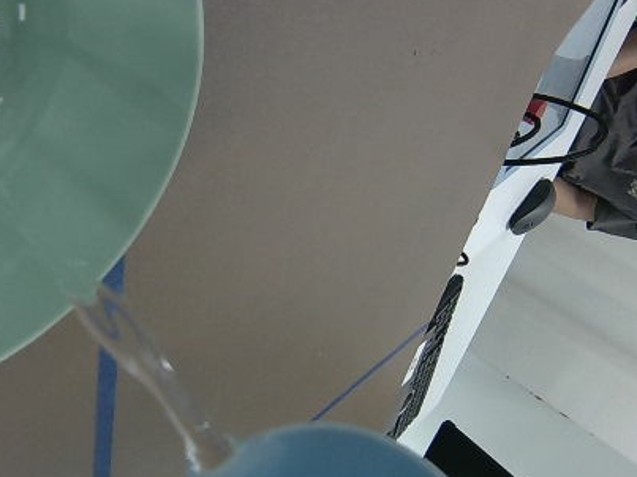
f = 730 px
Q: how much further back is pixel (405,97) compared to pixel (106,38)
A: 21.5cm
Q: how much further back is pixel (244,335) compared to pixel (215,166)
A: 10.6cm
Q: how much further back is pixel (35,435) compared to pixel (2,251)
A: 10.3cm
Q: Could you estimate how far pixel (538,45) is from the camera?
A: 50.0cm
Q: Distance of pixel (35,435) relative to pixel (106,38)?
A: 17.5cm
